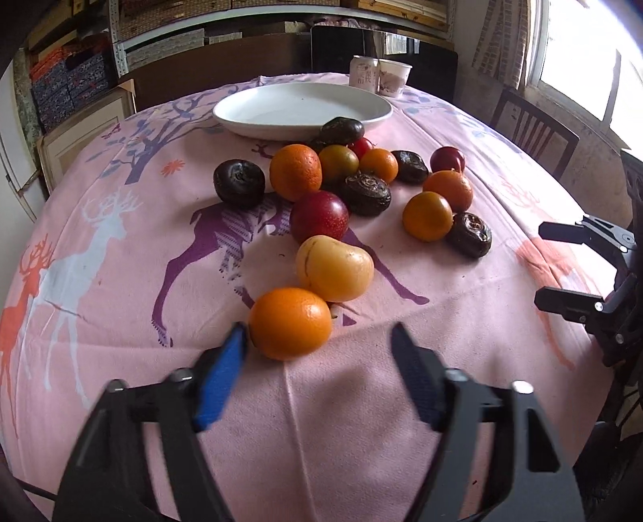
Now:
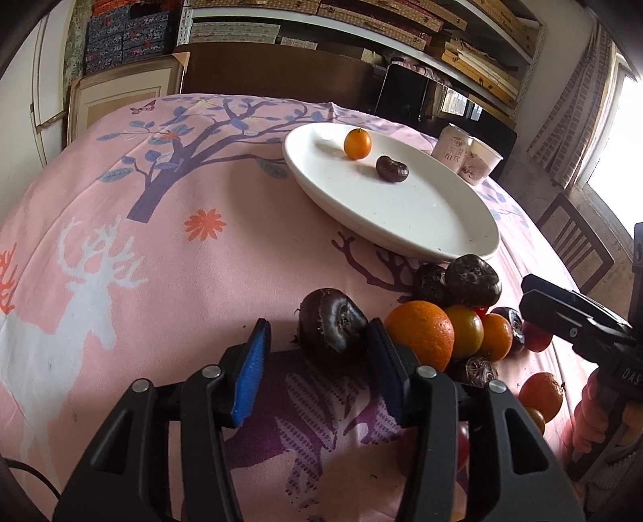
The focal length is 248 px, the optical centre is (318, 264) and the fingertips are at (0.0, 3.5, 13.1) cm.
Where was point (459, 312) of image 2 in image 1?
[330, 149]
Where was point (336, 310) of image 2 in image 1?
[231, 170]
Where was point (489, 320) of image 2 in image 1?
[368, 152]
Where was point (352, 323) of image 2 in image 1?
[247, 174]
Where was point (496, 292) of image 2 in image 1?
[358, 131]
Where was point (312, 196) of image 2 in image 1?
[235, 130]
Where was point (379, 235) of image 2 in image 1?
[278, 130]
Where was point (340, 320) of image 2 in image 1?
[234, 174]
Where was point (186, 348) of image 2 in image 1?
[169, 220]
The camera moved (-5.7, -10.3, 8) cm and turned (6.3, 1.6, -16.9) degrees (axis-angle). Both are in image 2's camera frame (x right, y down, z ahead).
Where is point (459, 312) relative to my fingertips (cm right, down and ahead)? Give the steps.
In image 1: (330, 149)
Lens distortion: too large to triangulate
Estimated depth ≈ 13.3 cm
Right of the camera ≈ 8.7 cm
Down from the camera ≈ 3.0 cm
From the fingertips = (right, down, depth) − fingertips = (8.7, 3.0, 13.3) − (0.0, 3.5, 13.1) = (8.7, -0.5, 0.2) cm
Between the fingers? no
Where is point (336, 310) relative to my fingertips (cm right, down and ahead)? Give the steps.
In image 1: (231, 170)
Lens distortion: too large to triangulate
Estimated depth ≈ 11.1 cm
Right of the camera = (x − centre x) × depth / focal length = (336 − 318) × 11.1 / 248 = 0.8 cm
Down from the camera = (y − centre y) × depth / focal length = (310 − 264) × 11.1 / 248 = 2.1 cm
From the fingertips = (right, down, depth) − fingertips = (0.8, 2.1, 11.1) − (0.0, 3.5, 13.1) = (0.8, -1.4, -2.0) cm
Between the fingers? no
